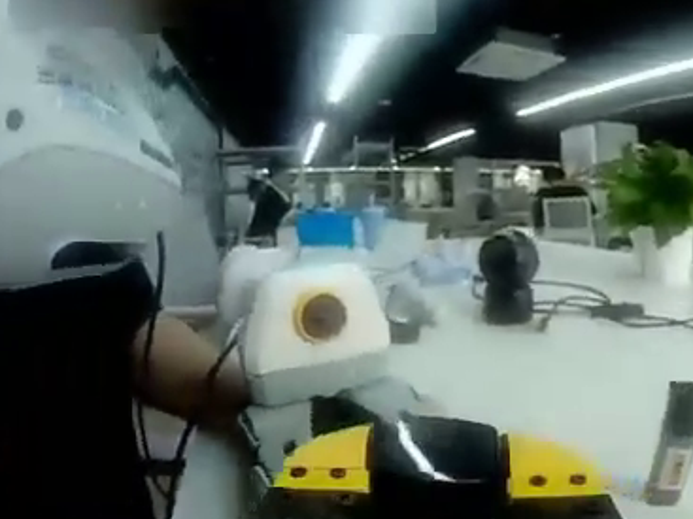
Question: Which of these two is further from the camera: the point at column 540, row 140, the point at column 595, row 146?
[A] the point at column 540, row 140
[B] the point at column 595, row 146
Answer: A

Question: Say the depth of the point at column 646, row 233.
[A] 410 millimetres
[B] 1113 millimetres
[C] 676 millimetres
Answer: C

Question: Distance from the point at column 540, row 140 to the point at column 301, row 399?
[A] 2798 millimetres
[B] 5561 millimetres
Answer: B

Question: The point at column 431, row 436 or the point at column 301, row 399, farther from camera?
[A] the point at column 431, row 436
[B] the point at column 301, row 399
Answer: B

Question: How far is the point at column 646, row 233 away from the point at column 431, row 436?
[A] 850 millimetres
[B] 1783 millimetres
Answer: A

